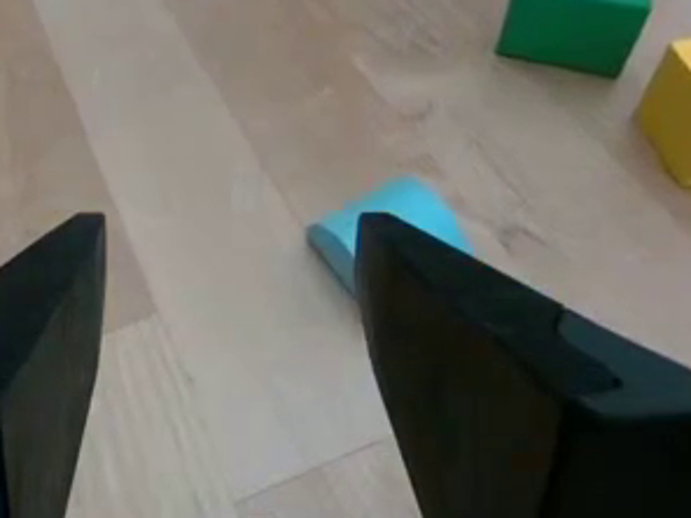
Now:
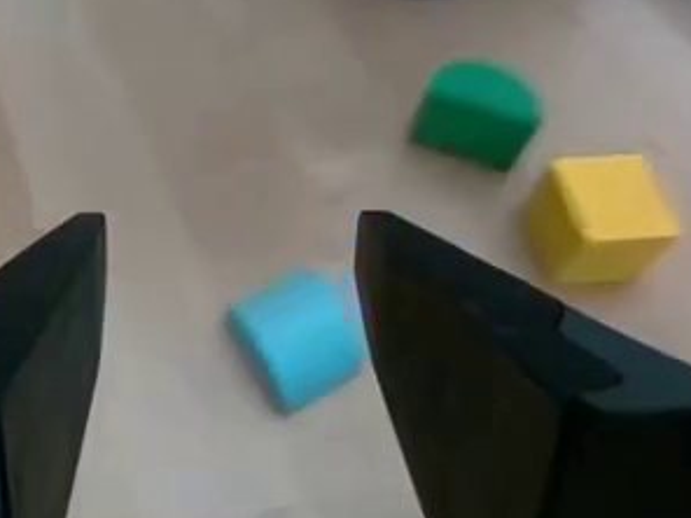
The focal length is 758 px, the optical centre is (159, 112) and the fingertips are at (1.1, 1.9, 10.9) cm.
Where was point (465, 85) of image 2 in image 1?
out of view
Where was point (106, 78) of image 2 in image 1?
[161, 24]
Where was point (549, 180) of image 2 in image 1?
[671, 63]
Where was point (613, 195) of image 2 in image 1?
out of view
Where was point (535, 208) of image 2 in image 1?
[655, 99]
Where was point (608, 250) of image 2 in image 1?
out of view
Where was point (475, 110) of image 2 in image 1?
[572, 0]
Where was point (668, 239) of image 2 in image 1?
out of view
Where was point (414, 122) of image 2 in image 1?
[501, 34]
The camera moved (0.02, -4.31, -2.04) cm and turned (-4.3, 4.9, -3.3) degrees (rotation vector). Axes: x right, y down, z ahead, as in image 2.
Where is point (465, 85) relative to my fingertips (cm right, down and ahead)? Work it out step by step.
Match in image 1: out of view, so can't triangulate
Depth by eye ≈ 26.0 cm
Right of the camera = (x - centre x) * depth / focal length = (465 - 159) * 26.0 / 758 = 10.5 cm
Down from the camera = (y - centre y) * depth / focal length = (85 - 112) * 26.0 / 758 = -0.9 cm
From the fingertips = (right, down, depth) - fingertips = (10.5, -0.9, 26.0) - (1.1, 1.9, 10.9) = (9.4, -2.8, 15.1) cm
If I closed now, would that point be between the fingertips? no
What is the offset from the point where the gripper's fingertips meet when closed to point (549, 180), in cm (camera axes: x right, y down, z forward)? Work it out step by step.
Match in image 1: (671, 63)
Lens distortion: small
Corrected for the turn = (671, 63) rotated by (4.3, -4.9, 3.3) degrees = (588, 36)
Shift in y = 36 - 180 = -144 px
Pixels from centre = 36 - 112 = -76 px
Depth = (focal length * move down - pixels from centre * move ahead) / shift = (758 * (-4.31) - (-76) * (-2.04)) / (-144) = (-3266.98 - 155.04) / (-144) = -3422.02 / (-144) = 23.8 cm
Right of the camera ≈ 12.4 cm
Down from the camera ≈ 2.2 cm
From the fingertips = (right, down, depth) - fingertips = (12.4, 2.2, 23.8) - (1.1, 1.9, 10.9) = (11.3, 0.3, 12.9) cm
If I closed now, would that point be between the fingertips? no
